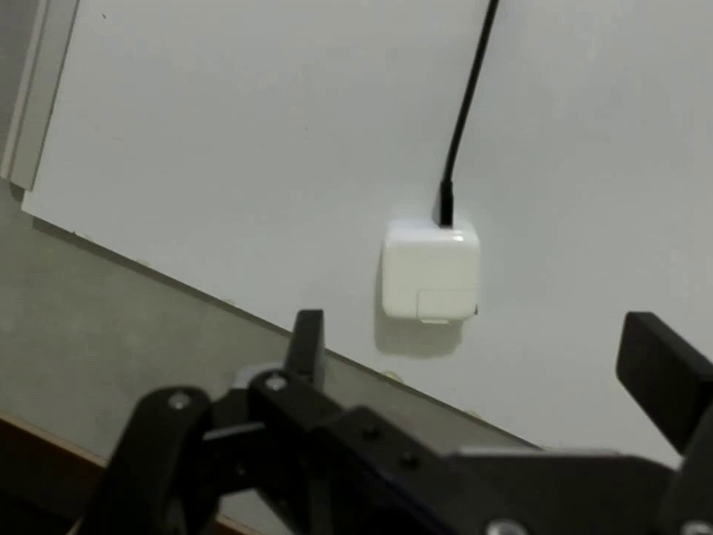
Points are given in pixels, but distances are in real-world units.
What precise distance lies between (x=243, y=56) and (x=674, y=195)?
0.216m

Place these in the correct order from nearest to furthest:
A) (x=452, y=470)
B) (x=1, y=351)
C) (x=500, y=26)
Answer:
(x=452, y=470), (x=500, y=26), (x=1, y=351)

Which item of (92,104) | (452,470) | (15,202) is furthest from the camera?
(15,202)

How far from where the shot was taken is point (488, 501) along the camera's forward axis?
0.240 ft

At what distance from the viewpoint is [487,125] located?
25.7cm

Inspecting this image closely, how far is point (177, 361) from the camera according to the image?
1.082ft

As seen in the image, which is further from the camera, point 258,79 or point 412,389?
point 412,389

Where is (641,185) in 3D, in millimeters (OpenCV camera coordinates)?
(138, -40, 260)

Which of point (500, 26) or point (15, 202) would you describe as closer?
point (500, 26)

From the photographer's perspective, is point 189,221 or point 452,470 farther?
point 189,221

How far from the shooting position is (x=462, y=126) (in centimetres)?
25.6

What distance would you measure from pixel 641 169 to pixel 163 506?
25.5 centimetres

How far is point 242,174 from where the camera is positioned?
0.277 meters

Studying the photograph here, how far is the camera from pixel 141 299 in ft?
1.037

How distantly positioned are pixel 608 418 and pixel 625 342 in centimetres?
18.3

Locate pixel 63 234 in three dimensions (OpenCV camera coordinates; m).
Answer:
(-0.160, -0.018, 0.305)

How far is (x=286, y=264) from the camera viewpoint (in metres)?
0.293

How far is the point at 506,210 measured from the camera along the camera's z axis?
0.891 feet

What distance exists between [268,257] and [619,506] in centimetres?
23.1

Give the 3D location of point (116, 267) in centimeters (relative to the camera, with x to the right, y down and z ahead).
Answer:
(-13.4, 0.0, 31.0)

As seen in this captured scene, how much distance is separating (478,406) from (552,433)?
0.048 m

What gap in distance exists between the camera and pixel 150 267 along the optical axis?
0.301 meters

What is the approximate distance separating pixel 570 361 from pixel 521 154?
0.121 metres
